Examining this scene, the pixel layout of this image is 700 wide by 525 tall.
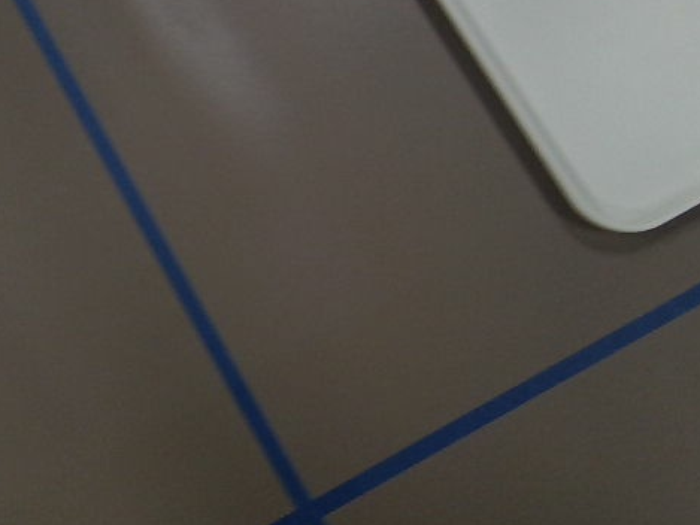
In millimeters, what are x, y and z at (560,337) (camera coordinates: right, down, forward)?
(113, 41, 381)

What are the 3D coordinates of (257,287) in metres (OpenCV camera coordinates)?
(-0.051, 0.014, 0.380)

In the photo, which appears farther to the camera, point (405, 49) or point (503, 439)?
point (405, 49)

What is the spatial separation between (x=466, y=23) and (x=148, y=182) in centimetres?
20.6

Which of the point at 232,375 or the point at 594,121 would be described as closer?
the point at 232,375

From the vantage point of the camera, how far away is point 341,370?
1.227 ft

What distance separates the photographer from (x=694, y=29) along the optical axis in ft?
1.364

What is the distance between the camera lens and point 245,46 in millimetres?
406

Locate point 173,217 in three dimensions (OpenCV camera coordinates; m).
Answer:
(-0.099, -0.026, 0.386)

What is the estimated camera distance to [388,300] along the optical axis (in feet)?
1.252

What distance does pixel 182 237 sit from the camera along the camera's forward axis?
0.384m

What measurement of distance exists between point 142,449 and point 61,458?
0.142ft

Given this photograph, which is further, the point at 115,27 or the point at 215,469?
the point at 115,27

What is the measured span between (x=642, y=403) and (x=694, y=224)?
103 mm

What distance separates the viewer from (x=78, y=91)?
397 millimetres

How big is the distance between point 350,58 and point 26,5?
197mm

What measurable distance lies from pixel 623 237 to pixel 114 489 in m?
0.307

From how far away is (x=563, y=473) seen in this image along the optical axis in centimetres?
36.9

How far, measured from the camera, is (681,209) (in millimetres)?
392

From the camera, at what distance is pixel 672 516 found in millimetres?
367

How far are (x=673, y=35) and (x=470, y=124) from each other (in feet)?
0.427
